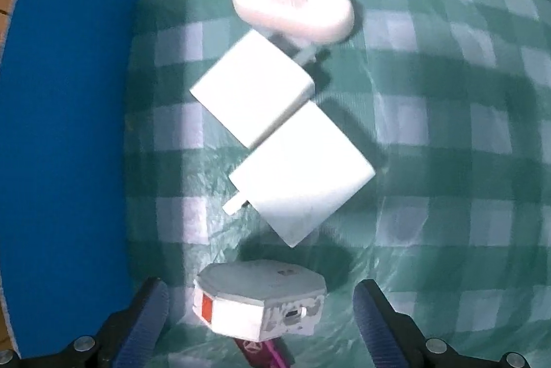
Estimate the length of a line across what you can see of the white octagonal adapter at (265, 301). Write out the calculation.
Actual size ≈ 6.3 cm
Opposite edges: (193, 301), (324, 301)
Size in pixels = 324 − 193 = 131 px
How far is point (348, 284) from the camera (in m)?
0.17
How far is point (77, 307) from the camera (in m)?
0.14
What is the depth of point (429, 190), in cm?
16.2
